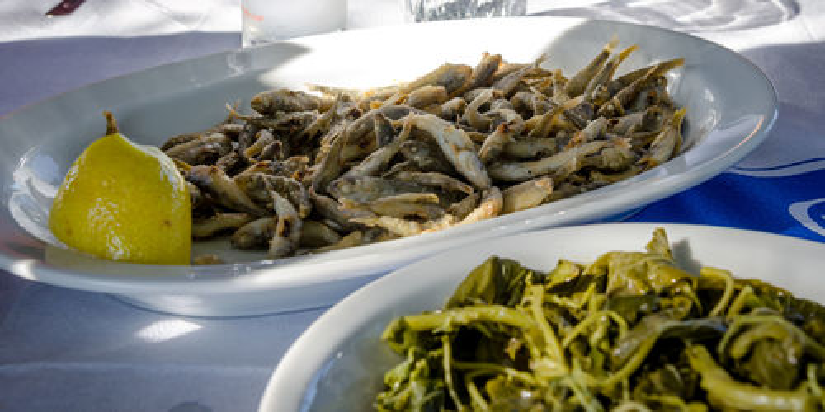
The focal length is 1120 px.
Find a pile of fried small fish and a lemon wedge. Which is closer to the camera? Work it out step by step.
Pile of fried small fish: at (424, 149), depth ~ 47.6 cm
Lemon wedge: at (124, 203), depth ~ 41.5 cm
Depths: 41.5 < 47.6
Answer: lemon wedge
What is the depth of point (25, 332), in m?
0.419
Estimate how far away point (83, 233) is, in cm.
41.5
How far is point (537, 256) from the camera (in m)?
0.357
